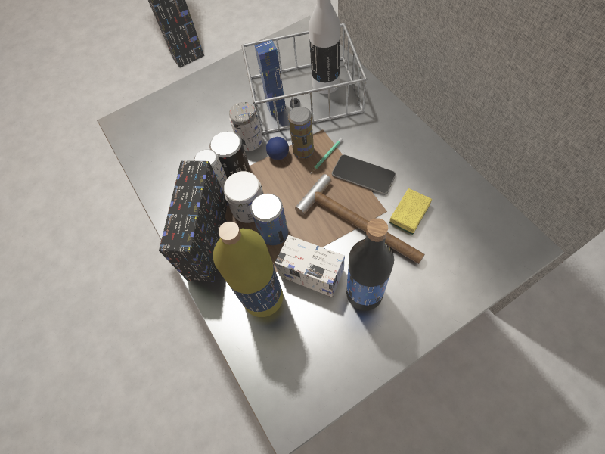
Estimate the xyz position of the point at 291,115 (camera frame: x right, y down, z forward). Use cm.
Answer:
(-2.5, -25.0, 91.7)

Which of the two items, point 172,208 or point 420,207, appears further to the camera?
point 420,207

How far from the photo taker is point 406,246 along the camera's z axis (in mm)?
869

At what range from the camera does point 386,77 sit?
1.307 m

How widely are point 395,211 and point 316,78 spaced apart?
0.435 metres

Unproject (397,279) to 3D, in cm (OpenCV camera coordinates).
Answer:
(20.1, 11.1, 86.6)

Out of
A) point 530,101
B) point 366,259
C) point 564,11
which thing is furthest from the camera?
point 530,101

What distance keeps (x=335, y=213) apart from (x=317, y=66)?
39.9 cm

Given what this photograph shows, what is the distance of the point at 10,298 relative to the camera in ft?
5.524

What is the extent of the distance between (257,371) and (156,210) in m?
0.459

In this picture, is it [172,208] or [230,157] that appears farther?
[230,157]

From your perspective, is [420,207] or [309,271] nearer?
[309,271]

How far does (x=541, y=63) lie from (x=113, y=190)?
1.739 metres

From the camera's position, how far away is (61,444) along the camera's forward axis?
55.77 inches

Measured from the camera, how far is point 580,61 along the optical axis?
745 millimetres

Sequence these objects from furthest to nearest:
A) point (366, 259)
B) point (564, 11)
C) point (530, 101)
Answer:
point (530, 101), point (564, 11), point (366, 259)

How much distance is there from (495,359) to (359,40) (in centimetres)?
118.6

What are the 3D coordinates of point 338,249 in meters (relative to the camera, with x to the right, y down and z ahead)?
(0.080, 0.049, 0.907)

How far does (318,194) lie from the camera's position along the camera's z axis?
3.099ft

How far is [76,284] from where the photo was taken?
1.692m

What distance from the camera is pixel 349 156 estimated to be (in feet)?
3.309

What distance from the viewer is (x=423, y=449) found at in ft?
4.366

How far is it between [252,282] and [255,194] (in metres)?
0.259
